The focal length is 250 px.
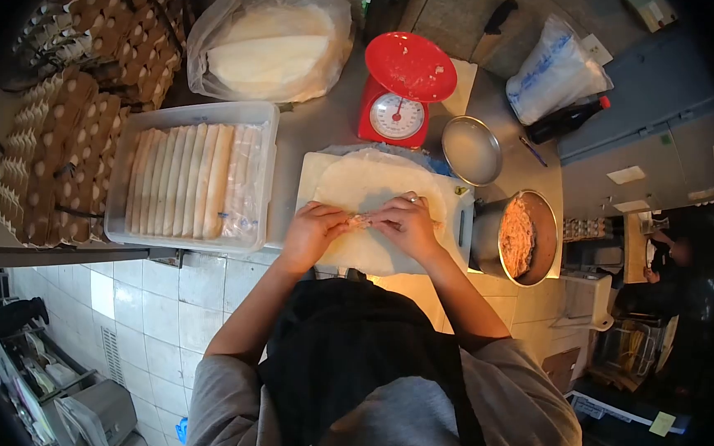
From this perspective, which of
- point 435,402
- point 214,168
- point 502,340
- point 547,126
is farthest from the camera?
point 547,126

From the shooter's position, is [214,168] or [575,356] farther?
[575,356]

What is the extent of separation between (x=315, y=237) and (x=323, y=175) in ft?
0.465

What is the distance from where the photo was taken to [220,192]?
0.422 meters

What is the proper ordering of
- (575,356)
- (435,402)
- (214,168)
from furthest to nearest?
(575,356), (214,168), (435,402)

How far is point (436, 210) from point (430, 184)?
0.056 metres

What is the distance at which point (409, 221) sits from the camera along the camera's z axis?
0.395m

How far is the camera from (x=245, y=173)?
44.1cm

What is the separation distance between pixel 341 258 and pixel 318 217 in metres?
0.114

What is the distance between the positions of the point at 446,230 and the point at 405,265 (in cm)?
11.7

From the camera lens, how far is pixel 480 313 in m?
0.337

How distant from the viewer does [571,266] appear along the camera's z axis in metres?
1.640

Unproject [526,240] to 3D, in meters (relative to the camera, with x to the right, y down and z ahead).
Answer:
(0.402, 0.038, 0.503)

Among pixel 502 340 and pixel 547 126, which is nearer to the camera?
pixel 502 340

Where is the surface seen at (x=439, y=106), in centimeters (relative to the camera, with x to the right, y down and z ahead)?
(20.1, -28.7, 55.1)

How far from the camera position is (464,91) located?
56.2 cm

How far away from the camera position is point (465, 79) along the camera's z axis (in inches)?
22.33

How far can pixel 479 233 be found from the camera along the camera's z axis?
20.24 inches

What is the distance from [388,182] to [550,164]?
0.562 metres

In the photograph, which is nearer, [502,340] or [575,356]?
[502,340]

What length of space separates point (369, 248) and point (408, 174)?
17.2 cm

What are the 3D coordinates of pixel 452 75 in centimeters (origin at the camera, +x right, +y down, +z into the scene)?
(17.6, -27.2, 38.5)

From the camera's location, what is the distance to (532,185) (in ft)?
1.905
